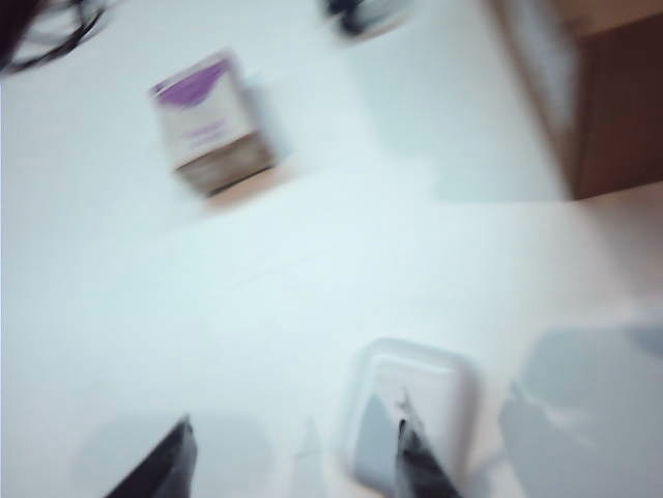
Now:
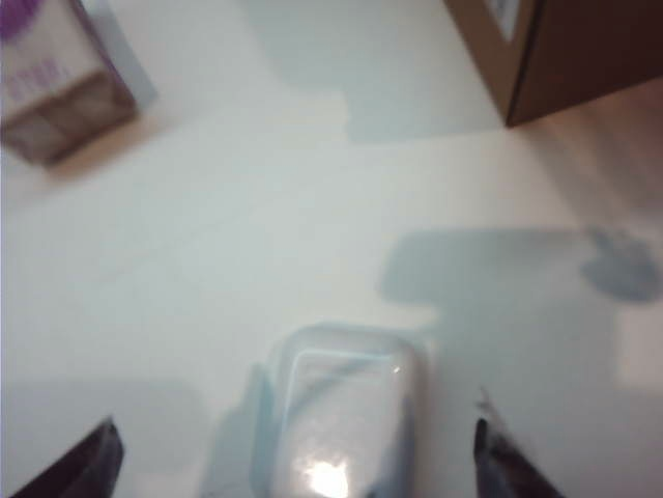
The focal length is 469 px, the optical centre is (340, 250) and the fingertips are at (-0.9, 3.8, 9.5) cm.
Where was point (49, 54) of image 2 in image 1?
[220, 117]
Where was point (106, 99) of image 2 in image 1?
[255, 152]
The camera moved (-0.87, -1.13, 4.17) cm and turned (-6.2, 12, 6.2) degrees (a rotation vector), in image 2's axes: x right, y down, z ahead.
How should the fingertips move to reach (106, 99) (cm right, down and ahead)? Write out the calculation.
Same point in image 1: (255, 152)
Lens distortion: small
Corrected for the turn = (255, 152) rotated by (6.2, -12, -6.2) degrees = (129, 105)
Shift in x = 129 - 106 = 23 px
Pixels from centre = 129 - 340 = -211 px
Depth = (focal length · move right - pixels from centre · move ahead) / shift = (469 · (-0.87) - (-211) · 4.17) / 23 = (-408.03 - (-879.87)) / 23 = 471.84 / 23 = 20.5 cm
Right of the camera ≈ -10.1 cm
Down from the camera ≈ -6.5 cm
Offset = (right, down, depth) - fingertips = (-10.1, -6.5, 20.5) - (-0.9, 3.8, 9.5) = (-9.2, -10.3, 11.0) cm
If I closed now, would that point be between the fingertips? no
